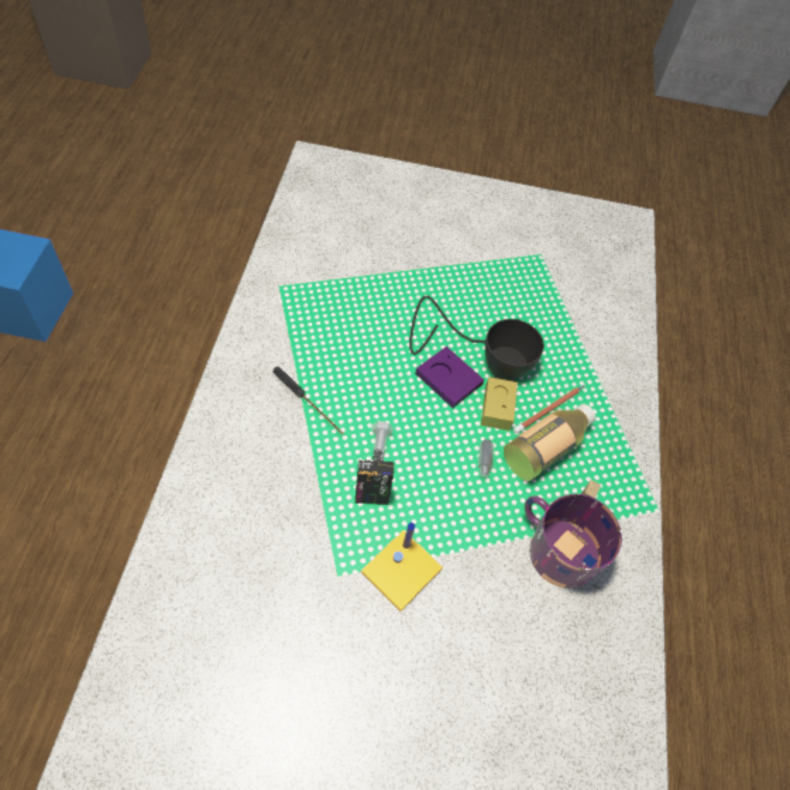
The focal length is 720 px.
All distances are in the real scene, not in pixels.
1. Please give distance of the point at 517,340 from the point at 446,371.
12.1 cm
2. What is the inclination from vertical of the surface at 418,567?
90°
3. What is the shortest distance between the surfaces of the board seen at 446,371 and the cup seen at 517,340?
1.8 cm
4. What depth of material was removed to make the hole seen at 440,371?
0.8 cm
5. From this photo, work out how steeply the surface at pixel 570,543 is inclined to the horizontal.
0°
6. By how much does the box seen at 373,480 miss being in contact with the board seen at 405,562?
4.2 cm
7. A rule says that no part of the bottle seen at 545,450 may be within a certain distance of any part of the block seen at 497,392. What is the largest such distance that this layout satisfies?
2.2 cm
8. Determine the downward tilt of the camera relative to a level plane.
57°
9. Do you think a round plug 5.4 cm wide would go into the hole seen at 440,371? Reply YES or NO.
NO
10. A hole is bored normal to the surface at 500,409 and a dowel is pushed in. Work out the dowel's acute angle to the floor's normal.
1°
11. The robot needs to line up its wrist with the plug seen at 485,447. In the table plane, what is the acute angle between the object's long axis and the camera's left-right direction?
82°
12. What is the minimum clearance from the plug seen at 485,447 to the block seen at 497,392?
3.0 cm
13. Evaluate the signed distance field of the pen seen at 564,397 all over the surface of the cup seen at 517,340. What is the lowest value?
5.6 cm
